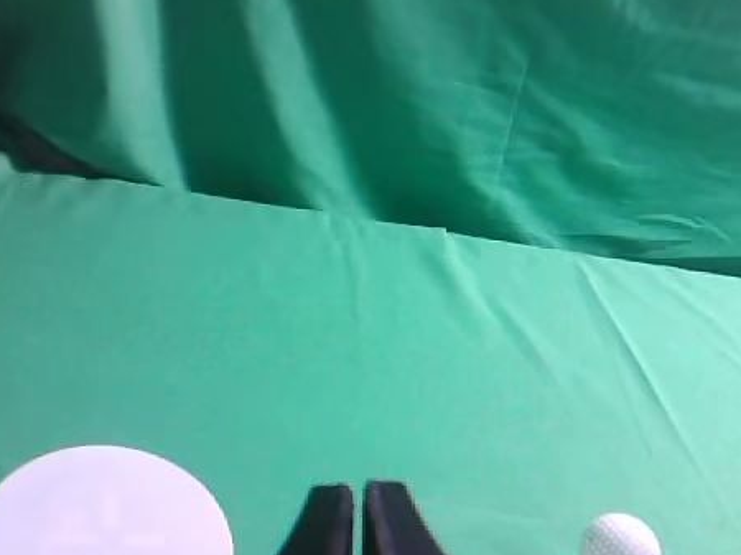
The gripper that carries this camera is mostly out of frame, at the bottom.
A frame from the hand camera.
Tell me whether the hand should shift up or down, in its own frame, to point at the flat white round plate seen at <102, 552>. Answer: Down.
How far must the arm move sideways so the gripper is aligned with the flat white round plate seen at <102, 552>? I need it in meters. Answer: 0.117 m to the left.
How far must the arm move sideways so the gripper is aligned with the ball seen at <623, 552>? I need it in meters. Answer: 0.133 m to the right.
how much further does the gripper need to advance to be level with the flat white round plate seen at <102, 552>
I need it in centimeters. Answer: 21.3 cm.
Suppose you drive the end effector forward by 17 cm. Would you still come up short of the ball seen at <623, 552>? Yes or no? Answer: Yes.
